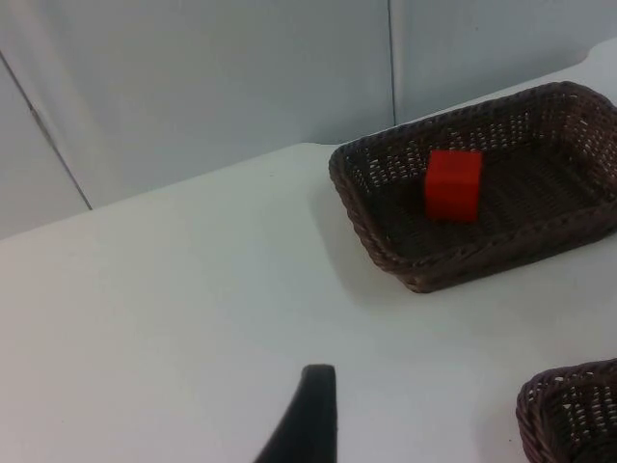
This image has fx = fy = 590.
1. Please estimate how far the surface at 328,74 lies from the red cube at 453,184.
22.7 cm
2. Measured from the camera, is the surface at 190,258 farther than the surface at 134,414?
yep
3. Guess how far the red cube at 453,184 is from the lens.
55.4 cm
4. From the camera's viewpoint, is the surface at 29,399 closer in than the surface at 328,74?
yep
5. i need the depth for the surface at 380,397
49.3 cm
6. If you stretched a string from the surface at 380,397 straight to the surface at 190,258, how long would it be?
26.0 cm
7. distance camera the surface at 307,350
53.4 cm
